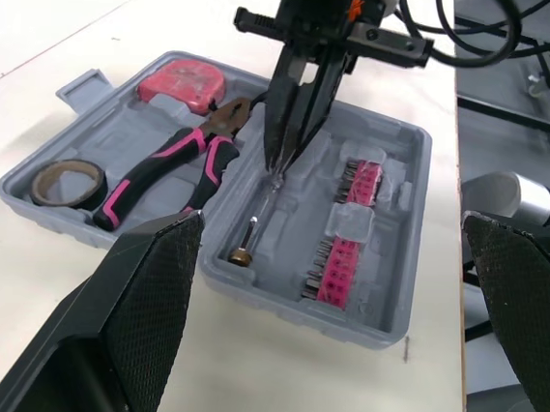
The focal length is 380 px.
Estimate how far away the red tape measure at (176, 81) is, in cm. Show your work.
True size ≈ 6.3 cm
Endpoints: (150, 75), (225, 93)
Size in the image = sqrt((225 - 150)^2 + (93 - 75)^2) = 77 px
Distance = focal length * true size / size in the image = 380 * 6.3 / 77 = 31.1 cm
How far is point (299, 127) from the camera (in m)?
0.213
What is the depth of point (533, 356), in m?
0.073
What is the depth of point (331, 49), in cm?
20.1
